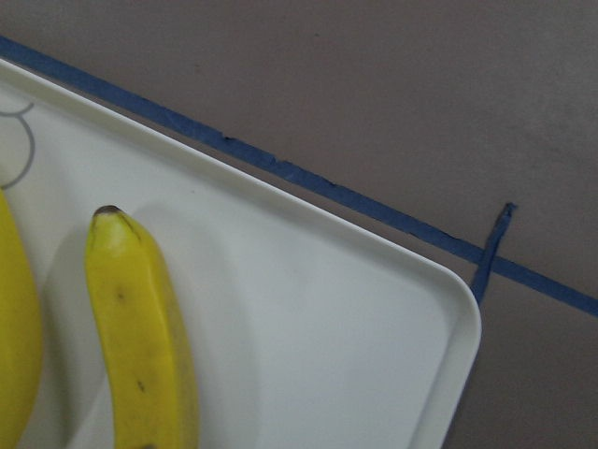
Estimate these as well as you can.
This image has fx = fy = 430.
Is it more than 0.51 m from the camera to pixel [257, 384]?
no
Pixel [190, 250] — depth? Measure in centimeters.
22 cm
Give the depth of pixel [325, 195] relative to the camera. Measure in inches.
9 in
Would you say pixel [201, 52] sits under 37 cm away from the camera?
yes
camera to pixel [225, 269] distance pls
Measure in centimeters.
23 cm
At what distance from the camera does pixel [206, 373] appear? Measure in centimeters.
22 cm
